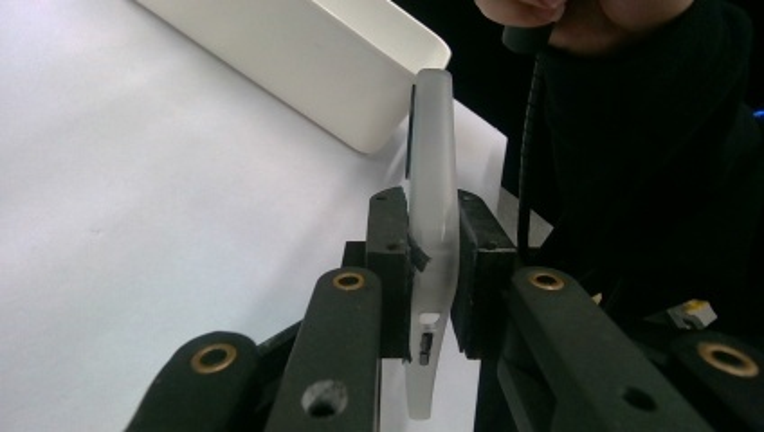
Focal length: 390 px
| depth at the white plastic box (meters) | 0.294 |
